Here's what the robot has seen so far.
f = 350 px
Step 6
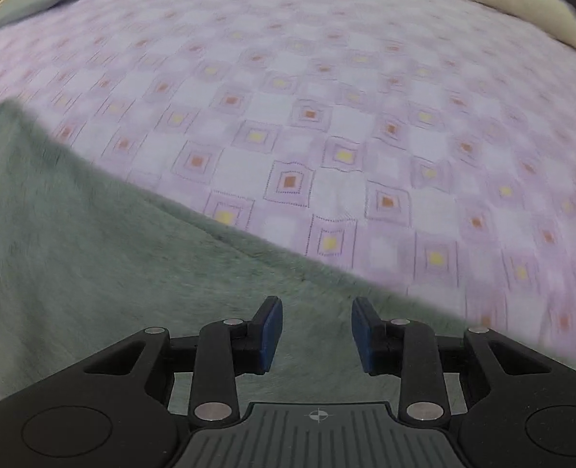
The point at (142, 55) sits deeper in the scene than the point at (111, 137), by 7.1 centimeters.
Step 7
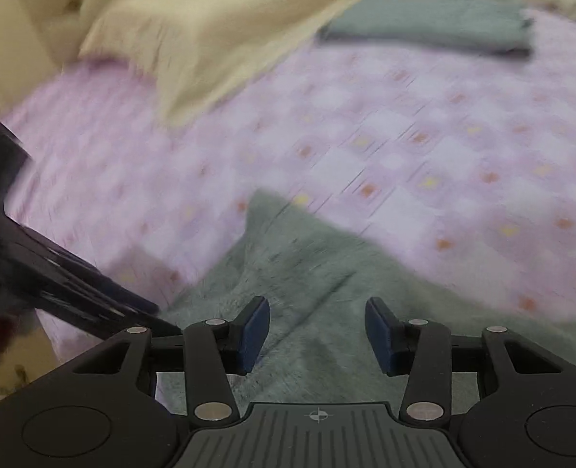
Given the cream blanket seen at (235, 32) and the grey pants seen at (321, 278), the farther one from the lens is the cream blanket.
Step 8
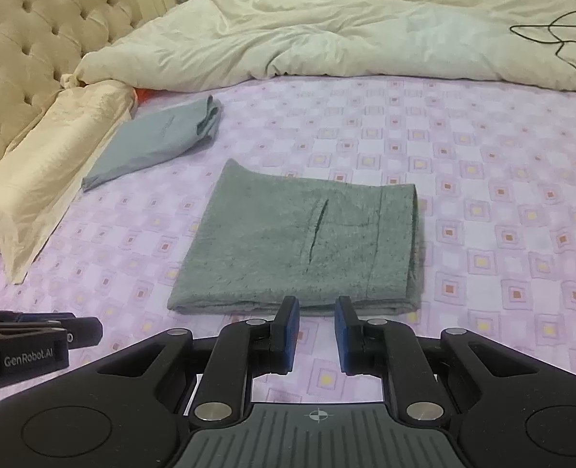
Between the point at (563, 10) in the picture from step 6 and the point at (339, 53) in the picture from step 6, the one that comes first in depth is the point at (339, 53) in the picture from step 6.
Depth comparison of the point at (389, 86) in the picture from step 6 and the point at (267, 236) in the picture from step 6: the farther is the point at (389, 86) in the picture from step 6.
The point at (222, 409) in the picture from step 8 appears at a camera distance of 6.0 centimeters.
